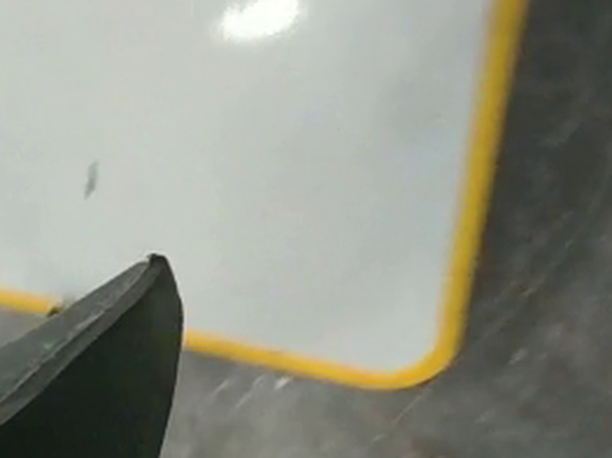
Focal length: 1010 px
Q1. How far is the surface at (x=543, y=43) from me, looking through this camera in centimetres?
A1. about 31.8 centimeters

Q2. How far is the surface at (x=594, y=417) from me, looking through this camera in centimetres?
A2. about 31.1 centimeters

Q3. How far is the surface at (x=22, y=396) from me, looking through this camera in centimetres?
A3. about 9.6 centimeters

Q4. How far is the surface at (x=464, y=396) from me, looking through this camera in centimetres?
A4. about 31.9 centimeters

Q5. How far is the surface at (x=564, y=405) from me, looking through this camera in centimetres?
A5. about 31.3 centimeters

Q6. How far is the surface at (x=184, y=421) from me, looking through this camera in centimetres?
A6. about 33.3 centimeters

